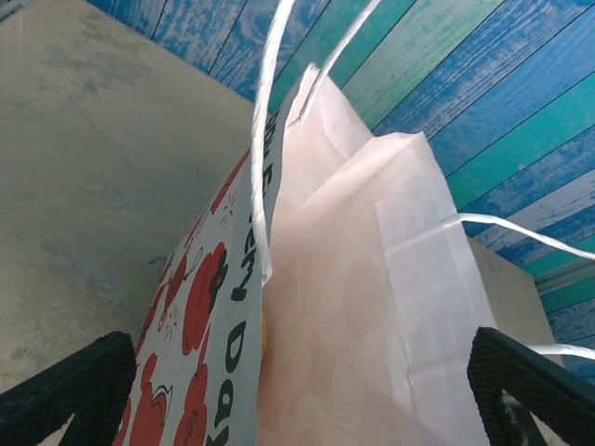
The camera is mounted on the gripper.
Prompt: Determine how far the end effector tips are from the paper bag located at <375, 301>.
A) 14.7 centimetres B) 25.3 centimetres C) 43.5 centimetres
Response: A)

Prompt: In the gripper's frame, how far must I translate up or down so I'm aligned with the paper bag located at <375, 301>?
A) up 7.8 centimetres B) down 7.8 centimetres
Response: B)

